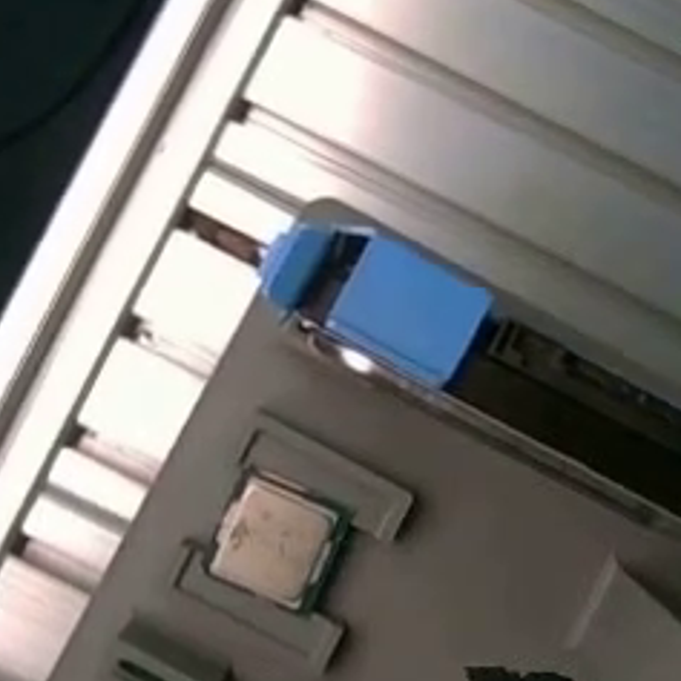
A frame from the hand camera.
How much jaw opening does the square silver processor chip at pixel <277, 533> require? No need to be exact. 4 cm
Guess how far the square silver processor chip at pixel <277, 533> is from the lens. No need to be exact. 35 cm
